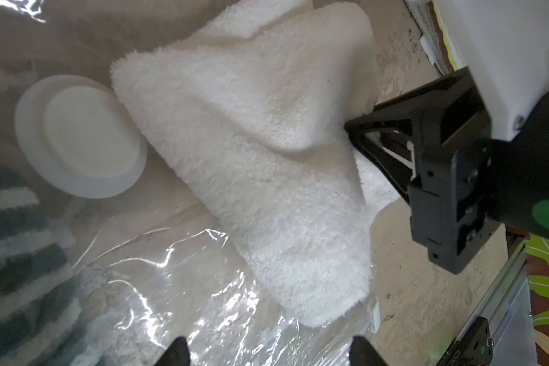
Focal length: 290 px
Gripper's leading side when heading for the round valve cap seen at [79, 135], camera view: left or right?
Left.
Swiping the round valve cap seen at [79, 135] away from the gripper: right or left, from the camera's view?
Left.
